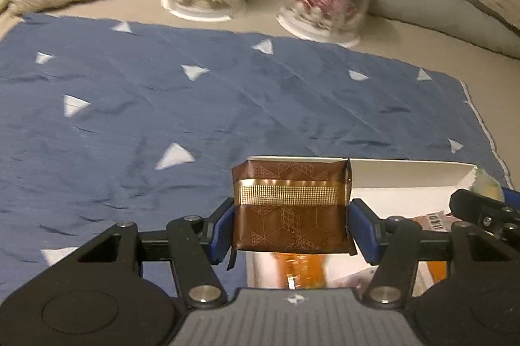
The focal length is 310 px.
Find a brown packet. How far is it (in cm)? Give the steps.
Position in the image: (290, 207)
Edge pixels: (287, 161), (291, 252)
Size in the image = sqrt((291 - 287)^2 + (252 - 161)^2) = 91 px
Actual size ≈ 4.3 cm
Distance = focal length * actual size / size in the image = 310 * 4.3 / 91 = 14.6 cm
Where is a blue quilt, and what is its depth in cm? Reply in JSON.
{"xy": [96, 124], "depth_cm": 32.9}
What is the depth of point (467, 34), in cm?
90.1
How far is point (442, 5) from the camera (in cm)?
83.6
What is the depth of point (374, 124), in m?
0.463
